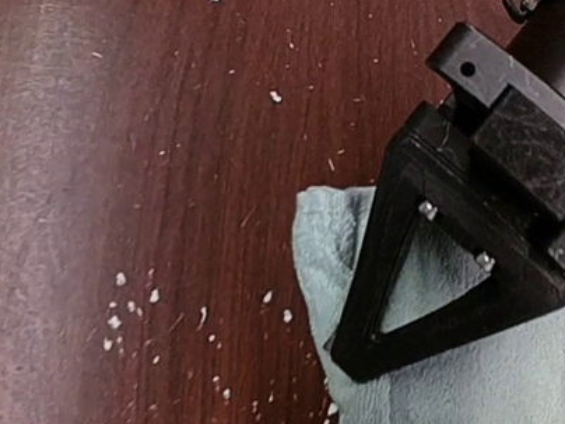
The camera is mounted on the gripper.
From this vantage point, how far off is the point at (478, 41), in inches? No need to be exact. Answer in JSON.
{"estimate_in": 4}
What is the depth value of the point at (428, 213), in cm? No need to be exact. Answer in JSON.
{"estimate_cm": 12}
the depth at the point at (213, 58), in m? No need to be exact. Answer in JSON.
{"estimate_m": 0.18}
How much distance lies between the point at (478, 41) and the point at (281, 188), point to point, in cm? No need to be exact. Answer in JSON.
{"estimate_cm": 10}
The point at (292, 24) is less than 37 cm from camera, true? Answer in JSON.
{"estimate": true}
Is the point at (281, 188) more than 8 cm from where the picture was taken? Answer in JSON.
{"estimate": true}
